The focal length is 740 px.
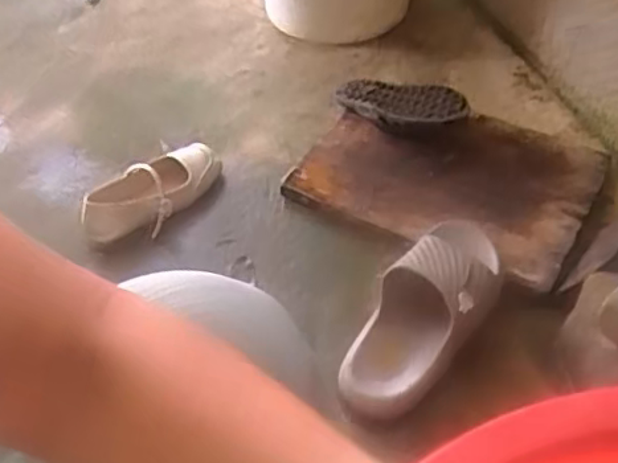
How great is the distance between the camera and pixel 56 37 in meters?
1.18

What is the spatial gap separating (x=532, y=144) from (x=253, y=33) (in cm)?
43.7

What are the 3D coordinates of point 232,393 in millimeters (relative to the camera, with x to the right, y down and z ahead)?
(-29, 61, 278)

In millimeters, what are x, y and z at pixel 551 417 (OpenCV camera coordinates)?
(194, 149, 605)

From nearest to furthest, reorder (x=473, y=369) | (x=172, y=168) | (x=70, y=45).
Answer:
(x=473, y=369) < (x=172, y=168) < (x=70, y=45)

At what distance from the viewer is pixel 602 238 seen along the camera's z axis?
0.89 metres

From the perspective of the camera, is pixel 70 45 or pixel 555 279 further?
pixel 70 45

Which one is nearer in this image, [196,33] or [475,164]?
[475,164]

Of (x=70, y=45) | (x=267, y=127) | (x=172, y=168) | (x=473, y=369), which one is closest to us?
(x=473, y=369)

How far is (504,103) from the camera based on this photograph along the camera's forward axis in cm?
111.0

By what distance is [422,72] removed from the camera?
113.3cm

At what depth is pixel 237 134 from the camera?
105.9cm

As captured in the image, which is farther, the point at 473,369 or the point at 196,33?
the point at 196,33

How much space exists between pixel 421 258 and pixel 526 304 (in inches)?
5.44

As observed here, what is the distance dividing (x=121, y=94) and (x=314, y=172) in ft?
1.10

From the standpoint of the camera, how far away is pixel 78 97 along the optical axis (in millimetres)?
1130

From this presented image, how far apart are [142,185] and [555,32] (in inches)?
24.99

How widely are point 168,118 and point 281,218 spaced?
0.864ft

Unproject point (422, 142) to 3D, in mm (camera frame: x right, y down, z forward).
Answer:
(149, -117, 985)

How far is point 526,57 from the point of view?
1130 mm

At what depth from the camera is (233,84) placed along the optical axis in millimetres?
1101

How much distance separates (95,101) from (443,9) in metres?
0.55

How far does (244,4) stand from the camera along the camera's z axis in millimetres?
1169
